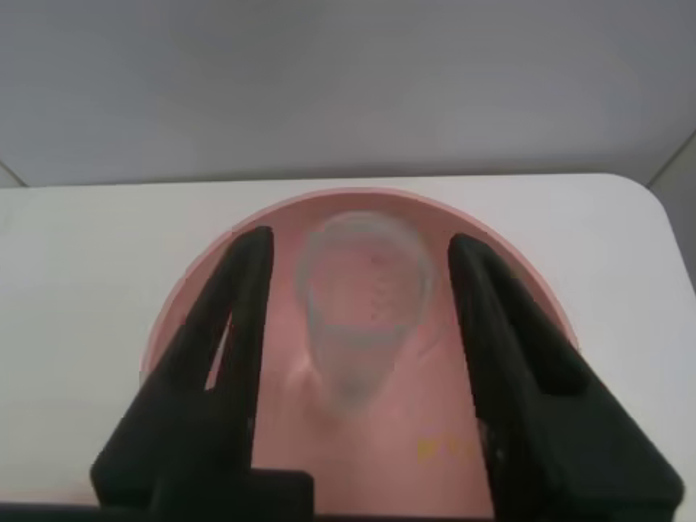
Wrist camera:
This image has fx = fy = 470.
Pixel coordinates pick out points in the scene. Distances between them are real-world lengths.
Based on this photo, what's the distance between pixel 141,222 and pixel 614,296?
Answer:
about 26.5cm
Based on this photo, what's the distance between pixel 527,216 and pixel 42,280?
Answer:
about 28.0cm
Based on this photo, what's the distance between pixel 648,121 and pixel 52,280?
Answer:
about 34.0cm
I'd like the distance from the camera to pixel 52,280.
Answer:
about 26.1cm
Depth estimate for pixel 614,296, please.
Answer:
about 24.6cm
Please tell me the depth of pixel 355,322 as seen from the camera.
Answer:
about 21.0cm
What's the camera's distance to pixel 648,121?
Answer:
about 25.6cm
